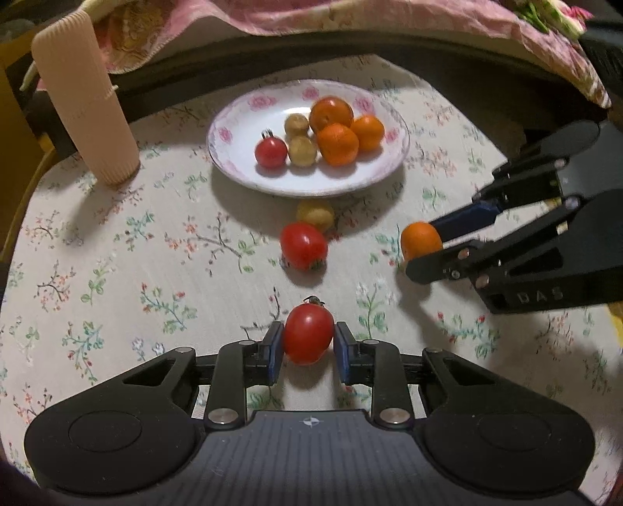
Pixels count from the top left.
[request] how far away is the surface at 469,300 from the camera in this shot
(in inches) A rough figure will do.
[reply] Somewhere near 8 inches.
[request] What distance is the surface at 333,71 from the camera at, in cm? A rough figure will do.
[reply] Roughly 31 centimeters from the viewpoint.
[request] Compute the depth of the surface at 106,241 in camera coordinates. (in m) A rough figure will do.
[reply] Estimated at 0.21 meters.
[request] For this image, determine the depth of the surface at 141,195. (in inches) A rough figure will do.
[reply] The depth is 10 inches.
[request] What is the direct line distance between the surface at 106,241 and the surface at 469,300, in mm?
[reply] They're about 307 millimeters apart.
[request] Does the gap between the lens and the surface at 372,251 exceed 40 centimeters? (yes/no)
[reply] No.
